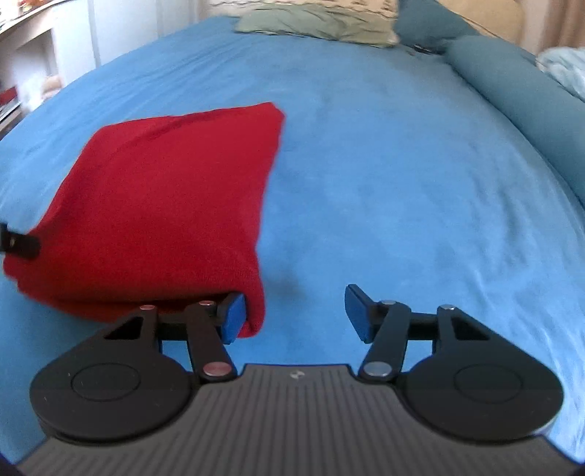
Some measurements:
The surface at (445, 108) is at a depth of 46.3cm.
From where the picture was taken, the surface at (176, 55) is about 56.0cm away.
In camera coordinates, the surface at (146, 250) has a depth of 13.2cm.
Measured point to point, the surface at (474, 218) and the surface at (445, 108) are 35.6cm apart.
By my estimate, the surface at (393, 131) is 33.9cm from the camera.
Of the surface at (391, 369) and the surface at (474, 218), the one in front from the camera's view is the surface at (391, 369).
The surface at (392, 330) has a depth from the camera of 7.5cm.
